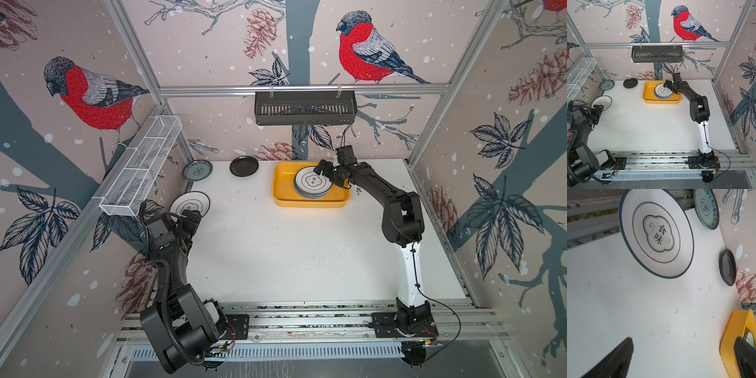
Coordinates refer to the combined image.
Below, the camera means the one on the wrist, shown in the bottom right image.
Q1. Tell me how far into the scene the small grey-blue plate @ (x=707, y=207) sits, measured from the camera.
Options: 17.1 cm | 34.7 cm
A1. 34.7 cm

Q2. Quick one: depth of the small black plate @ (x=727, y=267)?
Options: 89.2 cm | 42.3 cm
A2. 42.3 cm

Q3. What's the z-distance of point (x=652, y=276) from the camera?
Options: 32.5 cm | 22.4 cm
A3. 22.4 cm

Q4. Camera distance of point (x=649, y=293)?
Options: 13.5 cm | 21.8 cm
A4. 21.8 cm

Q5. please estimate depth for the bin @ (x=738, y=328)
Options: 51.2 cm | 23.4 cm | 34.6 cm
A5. 34.6 cm

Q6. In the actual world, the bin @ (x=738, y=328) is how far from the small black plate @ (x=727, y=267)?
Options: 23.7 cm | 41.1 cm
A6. 23.7 cm

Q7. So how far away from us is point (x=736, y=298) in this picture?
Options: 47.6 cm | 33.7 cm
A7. 47.6 cm

